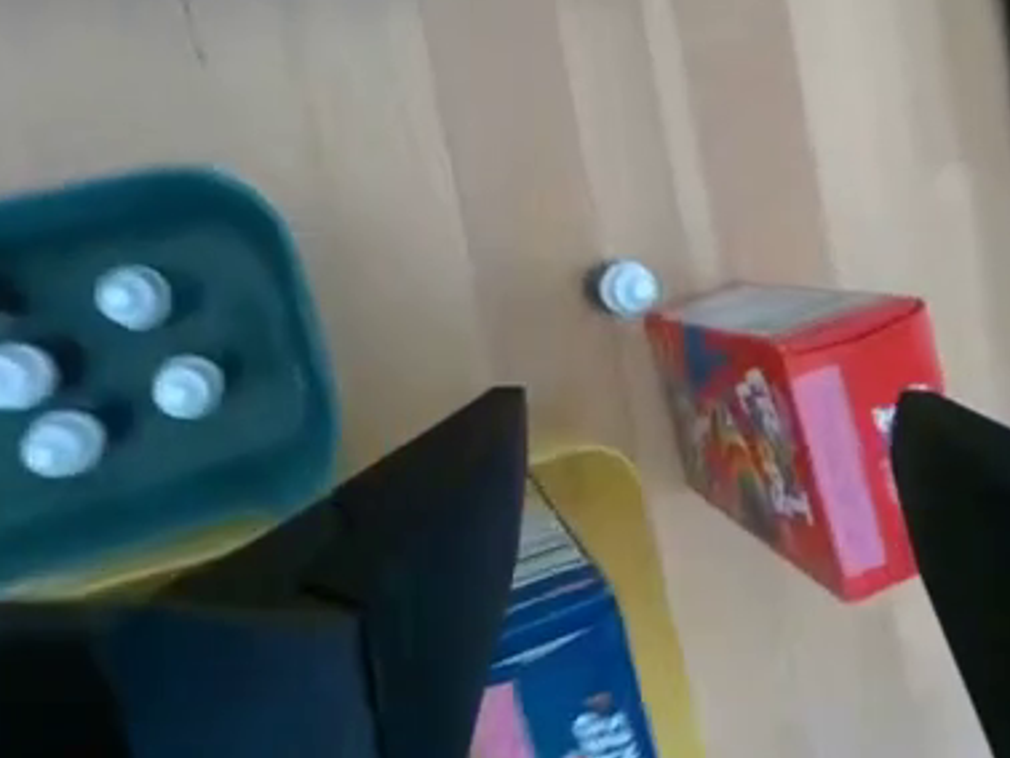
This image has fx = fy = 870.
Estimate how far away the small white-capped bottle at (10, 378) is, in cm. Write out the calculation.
Actual size: about 1.8 cm
Edge pixels: (10, 342), (10, 409)
Apparent size = 409 - 342 = 67 px
Depth = focal length * actual size / apparent size = 870 * 1.8 / 67 = 23.4 cm
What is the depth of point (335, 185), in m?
0.298
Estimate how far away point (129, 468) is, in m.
0.278
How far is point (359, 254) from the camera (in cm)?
30.1
